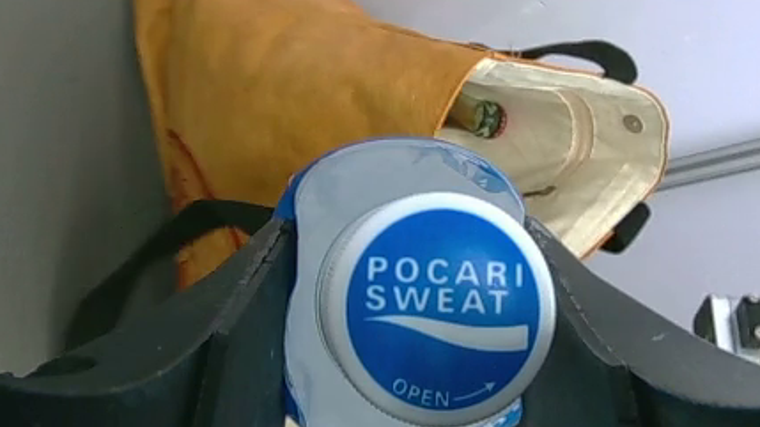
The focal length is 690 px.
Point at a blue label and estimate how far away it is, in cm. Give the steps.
Location: (445, 303)
Edges: (373, 240), (511, 378)
Span in pixels = sqrt((511 - 373)^2 + (378 - 240)^2) = 195 px
True span ≈ 2.9 cm
Depth = focal length * true span / span in pixels = 690 * 2.9 / 195 = 10.3 cm
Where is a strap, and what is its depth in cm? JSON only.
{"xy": [98, 312], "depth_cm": 38.3}
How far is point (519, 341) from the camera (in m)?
0.102
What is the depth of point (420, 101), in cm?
27.3
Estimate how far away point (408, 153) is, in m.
0.138
